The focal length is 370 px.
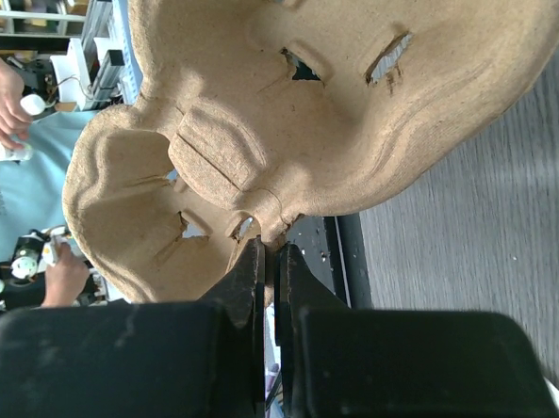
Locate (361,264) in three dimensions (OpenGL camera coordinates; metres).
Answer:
(0.068, -0.046, -0.305)

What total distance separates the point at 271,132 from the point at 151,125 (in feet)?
0.15

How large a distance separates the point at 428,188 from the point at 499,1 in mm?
147

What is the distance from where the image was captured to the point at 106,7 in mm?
692

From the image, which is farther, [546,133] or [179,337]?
[546,133]

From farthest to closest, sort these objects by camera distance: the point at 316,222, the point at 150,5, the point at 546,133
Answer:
the point at 316,222, the point at 546,133, the point at 150,5

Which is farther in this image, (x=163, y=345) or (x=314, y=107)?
(x=314, y=107)

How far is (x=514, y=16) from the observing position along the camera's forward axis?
0.08 metres

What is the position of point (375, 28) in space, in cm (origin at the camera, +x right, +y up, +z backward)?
(3.1, 5.8, -11.6)

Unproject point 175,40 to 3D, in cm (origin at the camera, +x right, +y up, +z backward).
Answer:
(-3.4, 5.5, -11.9)

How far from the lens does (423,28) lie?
10.8 centimetres

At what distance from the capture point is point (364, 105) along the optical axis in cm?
12.2

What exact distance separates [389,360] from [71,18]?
12.186 feet

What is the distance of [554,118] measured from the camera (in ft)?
0.53

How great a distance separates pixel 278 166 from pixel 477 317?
95mm

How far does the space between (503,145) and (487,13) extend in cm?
11.3

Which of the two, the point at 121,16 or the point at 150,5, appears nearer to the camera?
the point at 150,5

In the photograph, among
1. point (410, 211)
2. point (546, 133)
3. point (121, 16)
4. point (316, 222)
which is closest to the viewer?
point (546, 133)

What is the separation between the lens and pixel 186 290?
19.1 cm

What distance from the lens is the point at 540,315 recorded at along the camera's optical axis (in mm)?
183

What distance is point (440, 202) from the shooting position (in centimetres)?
21.6

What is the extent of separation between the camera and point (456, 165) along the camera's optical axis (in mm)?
203

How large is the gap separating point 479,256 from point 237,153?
156 mm
